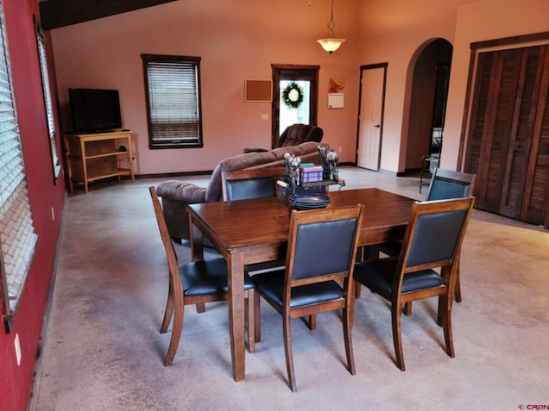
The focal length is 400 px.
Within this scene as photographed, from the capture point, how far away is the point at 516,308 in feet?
9.30

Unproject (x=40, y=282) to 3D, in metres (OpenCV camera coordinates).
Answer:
(-1.47, 0.48, 2.51)

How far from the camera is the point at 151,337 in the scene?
246cm

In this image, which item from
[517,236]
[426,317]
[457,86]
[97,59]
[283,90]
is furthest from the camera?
[283,90]

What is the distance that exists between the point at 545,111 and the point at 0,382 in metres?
5.38

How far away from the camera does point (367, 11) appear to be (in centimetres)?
825

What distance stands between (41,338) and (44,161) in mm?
1819

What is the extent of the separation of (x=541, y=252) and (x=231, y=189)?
312 cm

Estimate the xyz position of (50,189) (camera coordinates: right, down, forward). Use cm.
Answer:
(-210, -15, 374)

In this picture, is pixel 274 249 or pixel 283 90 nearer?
pixel 274 249

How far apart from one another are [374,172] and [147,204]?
4.83 metres

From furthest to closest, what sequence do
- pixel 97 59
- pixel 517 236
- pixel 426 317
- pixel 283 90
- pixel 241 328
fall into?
pixel 283 90, pixel 97 59, pixel 517 236, pixel 426 317, pixel 241 328

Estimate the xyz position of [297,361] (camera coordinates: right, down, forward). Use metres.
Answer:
(0.13, 0.88, 2.24)

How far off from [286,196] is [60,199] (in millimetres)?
3480

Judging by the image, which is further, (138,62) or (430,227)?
(138,62)

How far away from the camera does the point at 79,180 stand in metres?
6.46

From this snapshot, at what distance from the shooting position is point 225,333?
2499mm

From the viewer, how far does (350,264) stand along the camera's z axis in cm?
204

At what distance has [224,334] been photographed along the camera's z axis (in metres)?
2.49

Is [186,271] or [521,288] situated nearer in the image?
[186,271]

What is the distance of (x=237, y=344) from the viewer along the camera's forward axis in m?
2.04

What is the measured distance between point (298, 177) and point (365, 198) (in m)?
0.56

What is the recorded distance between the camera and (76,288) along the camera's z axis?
123 inches
